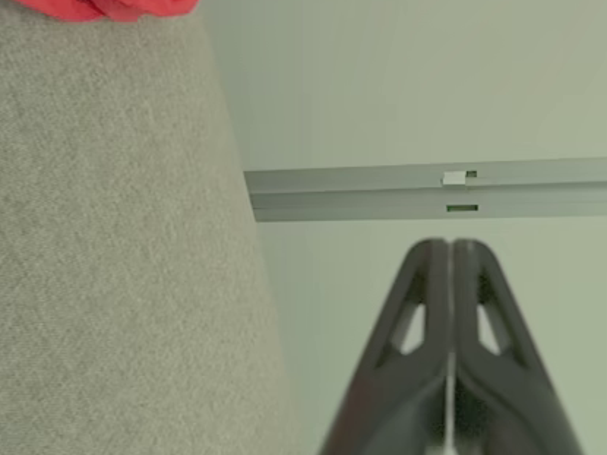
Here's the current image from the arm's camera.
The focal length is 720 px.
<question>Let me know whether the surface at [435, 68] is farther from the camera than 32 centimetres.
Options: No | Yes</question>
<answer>Yes</answer>
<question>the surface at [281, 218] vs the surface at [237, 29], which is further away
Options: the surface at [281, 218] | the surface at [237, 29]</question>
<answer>the surface at [281, 218]</answer>
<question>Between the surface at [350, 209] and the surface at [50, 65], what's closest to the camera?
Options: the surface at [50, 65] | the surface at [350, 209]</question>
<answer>the surface at [50, 65]</answer>
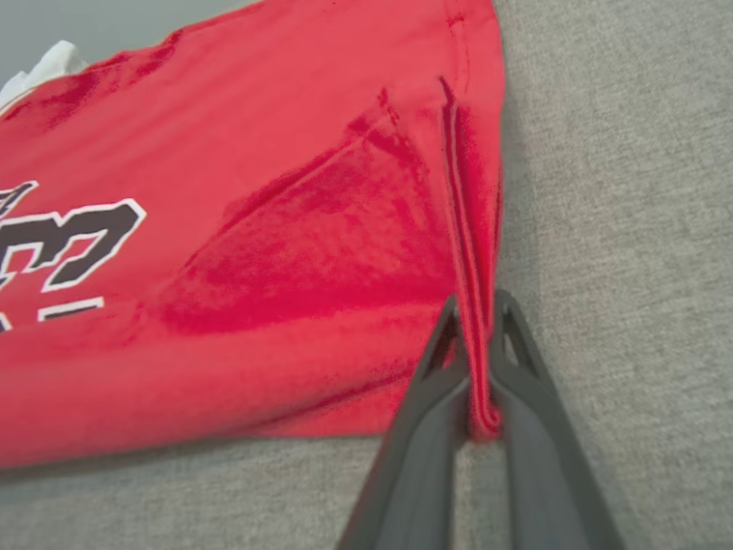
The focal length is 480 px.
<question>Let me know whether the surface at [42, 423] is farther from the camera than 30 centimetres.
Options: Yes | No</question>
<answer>No</answer>
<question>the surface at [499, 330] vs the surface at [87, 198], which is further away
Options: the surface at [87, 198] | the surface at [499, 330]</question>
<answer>the surface at [87, 198]</answer>
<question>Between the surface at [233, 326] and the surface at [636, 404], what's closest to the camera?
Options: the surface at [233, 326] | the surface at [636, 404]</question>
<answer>the surface at [636, 404]</answer>
